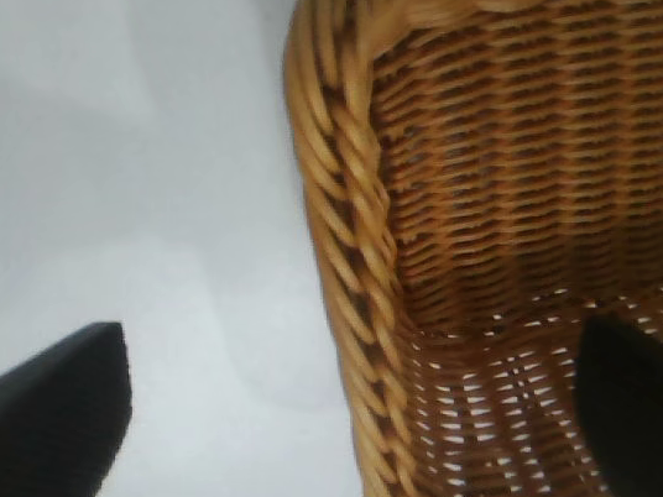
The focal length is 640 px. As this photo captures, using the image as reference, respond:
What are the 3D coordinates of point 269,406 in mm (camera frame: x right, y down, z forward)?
(-25, 63, 260)

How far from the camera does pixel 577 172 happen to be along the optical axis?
0.748 ft

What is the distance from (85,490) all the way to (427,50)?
15.4 cm

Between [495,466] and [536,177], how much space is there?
3.98 inches

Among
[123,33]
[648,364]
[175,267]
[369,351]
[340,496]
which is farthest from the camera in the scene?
[340,496]

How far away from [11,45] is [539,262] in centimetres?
19.2

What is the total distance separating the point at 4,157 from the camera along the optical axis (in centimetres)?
20.2

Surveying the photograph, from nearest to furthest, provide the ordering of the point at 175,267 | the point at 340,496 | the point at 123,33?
1. the point at 123,33
2. the point at 175,267
3. the point at 340,496

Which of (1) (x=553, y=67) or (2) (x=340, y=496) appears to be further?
(2) (x=340, y=496)

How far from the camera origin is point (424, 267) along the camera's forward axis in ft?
0.770

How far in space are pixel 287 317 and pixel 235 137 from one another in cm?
7.1

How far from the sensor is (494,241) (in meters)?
0.235

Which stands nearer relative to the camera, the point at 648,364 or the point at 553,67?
the point at 648,364

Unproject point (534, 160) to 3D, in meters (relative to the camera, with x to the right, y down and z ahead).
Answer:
(0.072, -0.031, 0.221)

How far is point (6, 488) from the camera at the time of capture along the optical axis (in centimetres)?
8.6

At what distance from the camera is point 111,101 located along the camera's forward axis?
0.203 meters

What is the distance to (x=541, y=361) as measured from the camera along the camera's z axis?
244mm

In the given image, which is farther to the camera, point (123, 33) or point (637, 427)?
point (123, 33)

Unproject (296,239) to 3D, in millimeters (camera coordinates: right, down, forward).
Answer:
(-13, -3, 232)

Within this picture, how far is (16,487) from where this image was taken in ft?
0.291

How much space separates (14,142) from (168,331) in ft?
0.269

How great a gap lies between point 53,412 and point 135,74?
5.15 inches

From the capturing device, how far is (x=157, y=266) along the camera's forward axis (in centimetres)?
22.6
